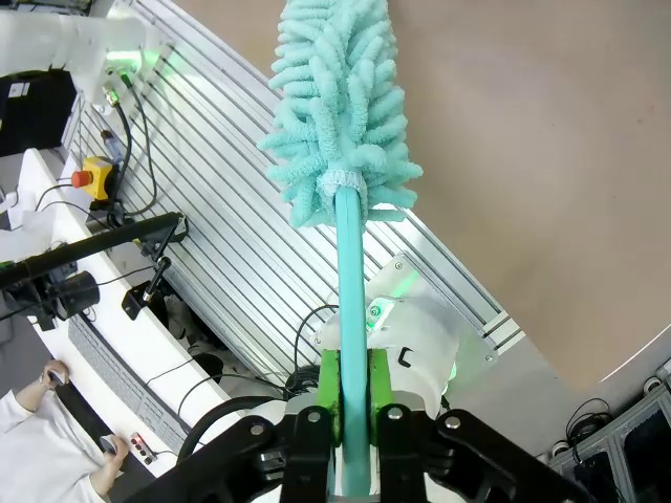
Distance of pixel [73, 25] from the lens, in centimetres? 45.4 cm.
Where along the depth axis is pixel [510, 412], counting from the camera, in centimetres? 132.3 cm.
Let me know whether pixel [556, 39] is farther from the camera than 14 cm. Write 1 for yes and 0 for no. 1
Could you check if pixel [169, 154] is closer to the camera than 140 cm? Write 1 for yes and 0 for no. 1
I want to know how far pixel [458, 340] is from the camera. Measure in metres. 0.568 m.
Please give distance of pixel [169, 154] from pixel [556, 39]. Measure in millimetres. 669 mm.
